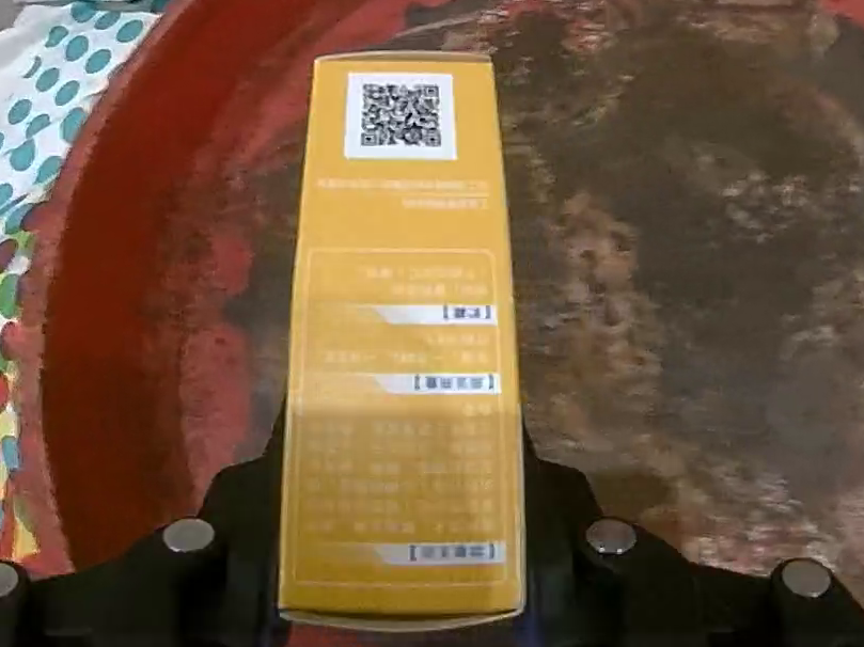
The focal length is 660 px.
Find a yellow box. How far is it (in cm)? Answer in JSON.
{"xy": [405, 387], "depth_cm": 8.3}
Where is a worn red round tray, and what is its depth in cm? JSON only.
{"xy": [849, 290], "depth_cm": 14.2}
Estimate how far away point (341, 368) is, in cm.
8.4
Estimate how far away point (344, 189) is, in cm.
9.4
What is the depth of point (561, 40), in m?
0.194
